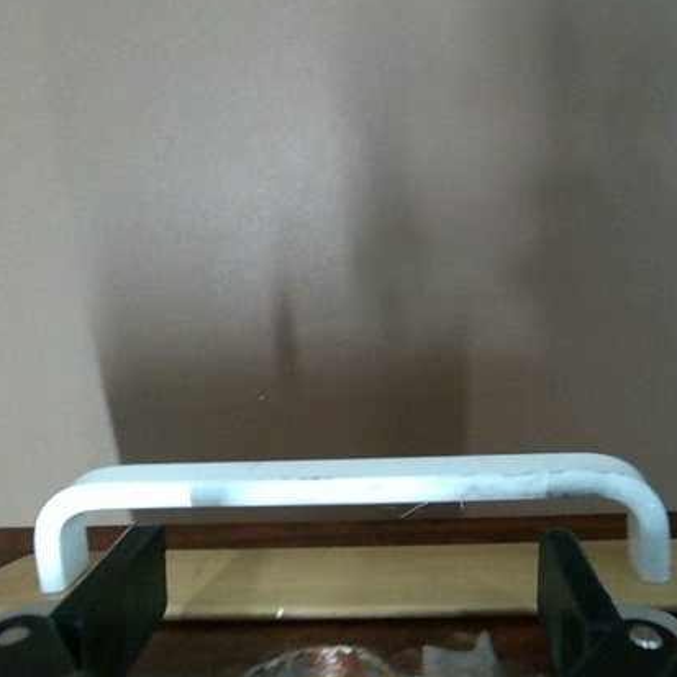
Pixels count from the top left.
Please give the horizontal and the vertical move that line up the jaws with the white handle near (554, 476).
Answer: right 51mm; up 19mm
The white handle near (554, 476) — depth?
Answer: 159mm
